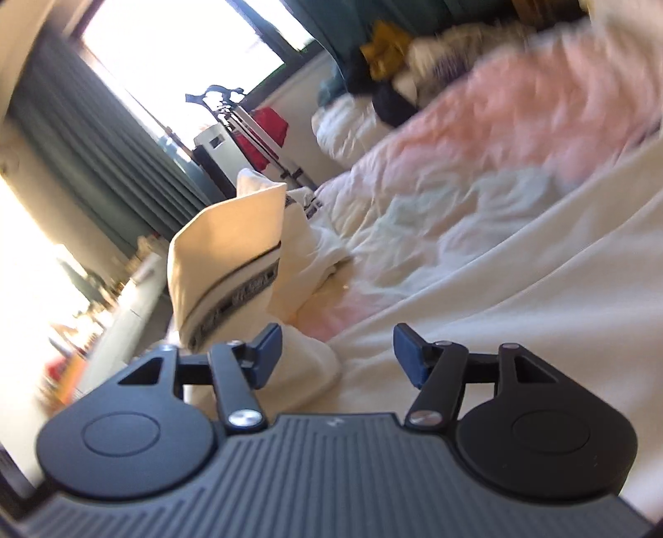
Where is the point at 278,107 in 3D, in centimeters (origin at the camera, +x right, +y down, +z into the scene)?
(-31.0, -79.7, 145.4)

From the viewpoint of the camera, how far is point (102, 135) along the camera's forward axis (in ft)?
4.51

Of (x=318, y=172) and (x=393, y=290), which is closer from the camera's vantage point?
(x=393, y=290)

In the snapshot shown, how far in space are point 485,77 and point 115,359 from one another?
1.61 m

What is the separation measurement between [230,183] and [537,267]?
0.90 metres

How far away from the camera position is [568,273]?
0.592 ft

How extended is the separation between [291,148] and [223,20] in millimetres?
907

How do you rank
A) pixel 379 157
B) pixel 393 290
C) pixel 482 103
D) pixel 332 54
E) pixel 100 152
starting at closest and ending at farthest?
pixel 393 290 → pixel 482 103 → pixel 379 157 → pixel 332 54 → pixel 100 152

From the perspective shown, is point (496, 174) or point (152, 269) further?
point (152, 269)

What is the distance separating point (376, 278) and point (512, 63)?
42.4 centimetres

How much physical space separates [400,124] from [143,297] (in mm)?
1464

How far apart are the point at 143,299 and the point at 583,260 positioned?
5.663 ft

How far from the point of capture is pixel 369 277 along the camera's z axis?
350mm

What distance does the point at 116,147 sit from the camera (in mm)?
1417

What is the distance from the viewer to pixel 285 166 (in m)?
1.32

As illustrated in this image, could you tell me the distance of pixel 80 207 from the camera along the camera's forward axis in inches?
64.27

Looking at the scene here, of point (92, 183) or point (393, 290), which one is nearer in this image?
point (393, 290)

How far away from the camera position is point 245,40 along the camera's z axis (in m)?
1.35

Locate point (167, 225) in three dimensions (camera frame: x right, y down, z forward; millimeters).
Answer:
(-1090, -221, 1760)

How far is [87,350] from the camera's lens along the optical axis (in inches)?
44.59

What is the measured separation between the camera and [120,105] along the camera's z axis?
1.28 meters

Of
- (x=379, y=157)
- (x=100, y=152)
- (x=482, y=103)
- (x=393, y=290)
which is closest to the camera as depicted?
(x=393, y=290)

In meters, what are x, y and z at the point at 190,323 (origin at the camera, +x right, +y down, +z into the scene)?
(-0.108, 0.046, 0.204)
